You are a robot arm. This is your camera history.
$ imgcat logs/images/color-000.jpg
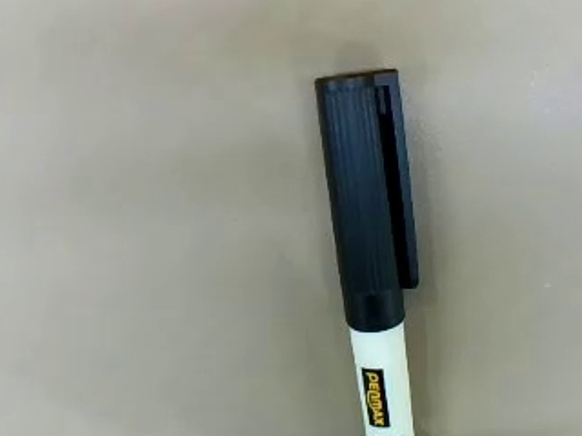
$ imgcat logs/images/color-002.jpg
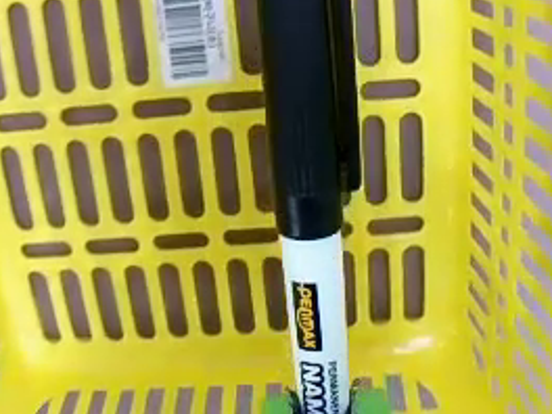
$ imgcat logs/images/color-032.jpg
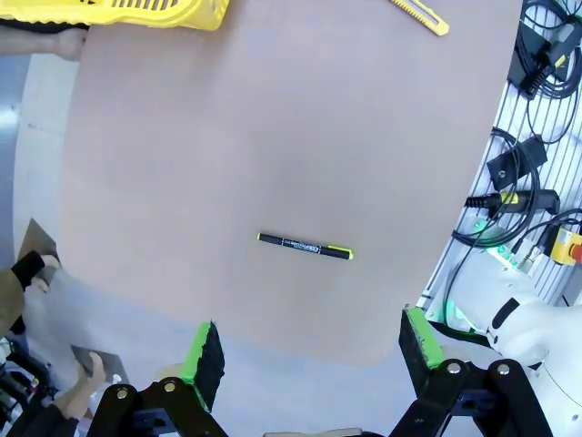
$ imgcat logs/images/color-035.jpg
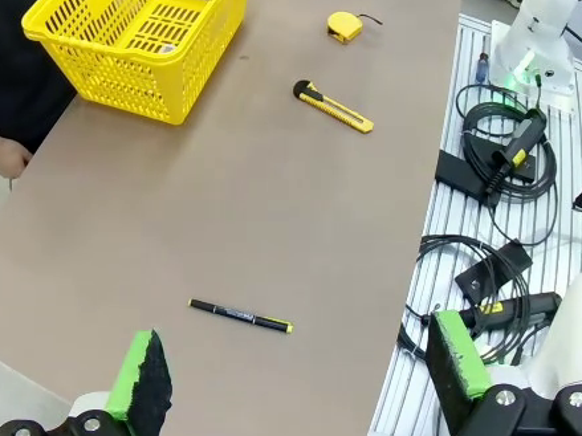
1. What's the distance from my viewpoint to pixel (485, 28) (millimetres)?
1082 millimetres.
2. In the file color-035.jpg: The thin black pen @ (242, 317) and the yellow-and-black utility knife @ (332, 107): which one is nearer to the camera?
The thin black pen.
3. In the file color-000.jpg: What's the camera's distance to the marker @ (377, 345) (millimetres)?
125 millimetres.
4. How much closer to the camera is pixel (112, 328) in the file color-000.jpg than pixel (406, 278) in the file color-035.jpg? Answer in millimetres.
487 millimetres.
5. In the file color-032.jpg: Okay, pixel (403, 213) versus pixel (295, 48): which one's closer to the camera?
Pixel (295, 48).
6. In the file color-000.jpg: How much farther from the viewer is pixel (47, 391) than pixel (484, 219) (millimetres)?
24 millimetres.
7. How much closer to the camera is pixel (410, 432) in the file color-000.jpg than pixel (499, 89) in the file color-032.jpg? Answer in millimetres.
238 millimetres.
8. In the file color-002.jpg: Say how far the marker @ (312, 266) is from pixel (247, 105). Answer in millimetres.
156 millimetres.
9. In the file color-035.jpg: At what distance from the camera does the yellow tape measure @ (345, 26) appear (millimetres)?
809 millimetres.
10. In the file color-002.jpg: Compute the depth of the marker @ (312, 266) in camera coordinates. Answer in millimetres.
125 millimetres.
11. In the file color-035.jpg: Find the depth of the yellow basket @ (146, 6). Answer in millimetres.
817 millimetres.
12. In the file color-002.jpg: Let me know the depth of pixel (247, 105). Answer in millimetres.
273 millimetres.
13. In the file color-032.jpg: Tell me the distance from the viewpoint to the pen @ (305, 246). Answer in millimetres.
444 millimetres.
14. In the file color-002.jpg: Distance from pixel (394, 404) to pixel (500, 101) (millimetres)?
125 millimetres.
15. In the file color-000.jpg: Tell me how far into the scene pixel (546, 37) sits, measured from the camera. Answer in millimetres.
120 millimetres.
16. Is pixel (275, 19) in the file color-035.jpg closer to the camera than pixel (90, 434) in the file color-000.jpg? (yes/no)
No.
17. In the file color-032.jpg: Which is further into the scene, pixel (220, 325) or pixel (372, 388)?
Pixel (372, 388).
